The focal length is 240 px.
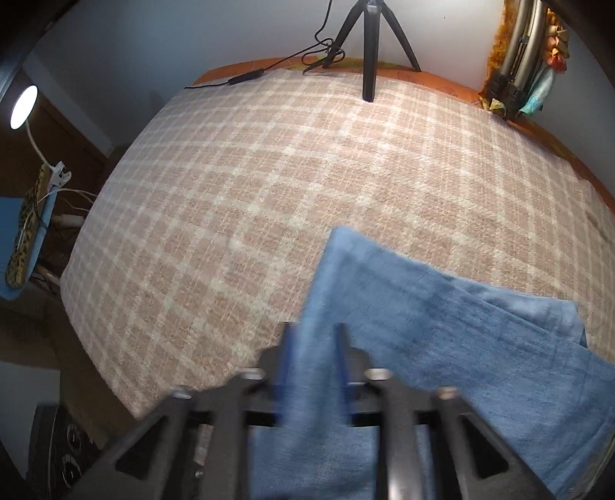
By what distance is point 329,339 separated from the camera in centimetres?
16.3

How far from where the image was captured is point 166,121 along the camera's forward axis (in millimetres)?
345

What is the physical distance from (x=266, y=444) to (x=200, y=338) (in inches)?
4.16

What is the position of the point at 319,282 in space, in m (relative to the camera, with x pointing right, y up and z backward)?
(0.008, -0.016, -0.177)

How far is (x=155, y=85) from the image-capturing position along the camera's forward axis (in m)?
0.50

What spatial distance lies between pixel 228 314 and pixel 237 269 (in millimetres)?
41

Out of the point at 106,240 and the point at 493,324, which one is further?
the point at 106,240

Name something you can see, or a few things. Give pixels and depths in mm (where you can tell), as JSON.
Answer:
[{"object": "black tripod", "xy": [369, 46]}, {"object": "blanket", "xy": [269, 173], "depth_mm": 233}, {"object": "pants", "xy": [442, 327], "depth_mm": 145}, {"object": "lamp", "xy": [23, 106]}]

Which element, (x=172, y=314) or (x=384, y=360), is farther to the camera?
(x=172, y=314)

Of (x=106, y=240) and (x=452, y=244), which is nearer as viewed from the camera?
(x=452, y=244)

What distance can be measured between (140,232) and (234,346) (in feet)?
0.65

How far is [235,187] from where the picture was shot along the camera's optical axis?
9.26 inches

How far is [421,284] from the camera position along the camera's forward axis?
16.2 centimetres

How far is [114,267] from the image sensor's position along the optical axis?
239mm

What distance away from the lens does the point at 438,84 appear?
0.26 meters

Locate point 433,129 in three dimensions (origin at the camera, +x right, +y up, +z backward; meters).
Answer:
(0.150, 0.158, -0.223)

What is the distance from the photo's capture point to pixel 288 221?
209 millimetres

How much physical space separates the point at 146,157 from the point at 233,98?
18.1cm
